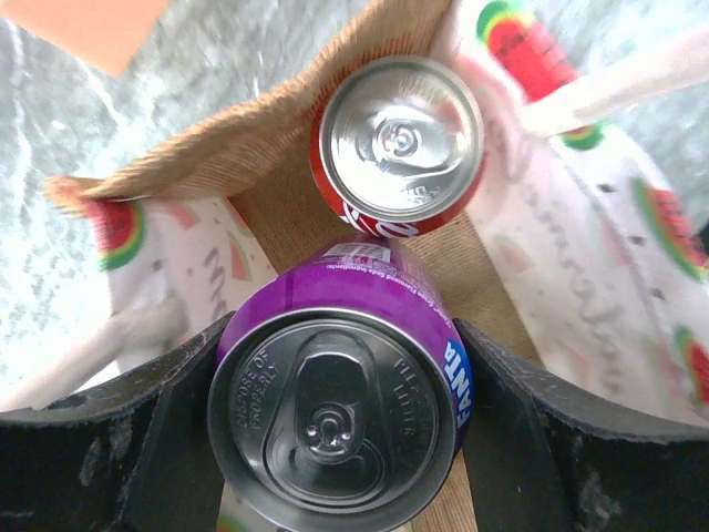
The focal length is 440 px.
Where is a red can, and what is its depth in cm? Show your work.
Position in the image: (397, 135)
Endpoints: (397, 57), (397, 236)
Size in the image = 236 - 57 = 179 px
Physical size ~ 5.9 cm
Depth = focal length * physical size / size in the image = 440 * 5.9 / 179 = 14.5 cm
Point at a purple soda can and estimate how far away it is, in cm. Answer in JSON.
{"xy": [340, 394], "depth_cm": 9.0}
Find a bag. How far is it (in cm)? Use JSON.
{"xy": [567, 259], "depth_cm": 17.8}
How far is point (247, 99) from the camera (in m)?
0.26
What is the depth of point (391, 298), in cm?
10.0
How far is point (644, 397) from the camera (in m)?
0.16
